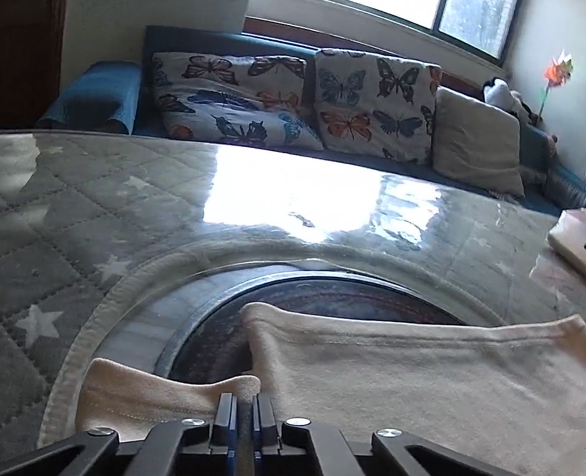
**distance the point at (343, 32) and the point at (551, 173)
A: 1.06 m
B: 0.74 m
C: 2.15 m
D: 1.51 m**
D

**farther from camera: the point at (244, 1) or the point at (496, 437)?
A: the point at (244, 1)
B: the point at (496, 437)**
A

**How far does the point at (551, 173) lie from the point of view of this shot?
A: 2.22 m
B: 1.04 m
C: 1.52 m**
A

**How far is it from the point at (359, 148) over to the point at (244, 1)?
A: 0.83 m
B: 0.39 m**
A

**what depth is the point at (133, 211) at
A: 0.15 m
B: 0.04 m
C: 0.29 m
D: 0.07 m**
C

